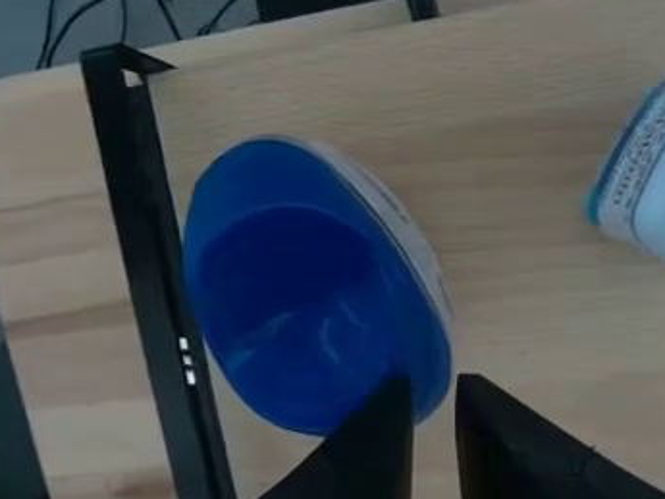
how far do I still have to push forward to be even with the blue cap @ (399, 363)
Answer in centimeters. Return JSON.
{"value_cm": 0.8}
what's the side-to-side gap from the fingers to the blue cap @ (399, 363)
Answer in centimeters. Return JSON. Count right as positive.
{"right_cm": -0.7}
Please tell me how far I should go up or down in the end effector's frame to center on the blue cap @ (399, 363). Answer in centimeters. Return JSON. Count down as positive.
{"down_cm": -0.5}
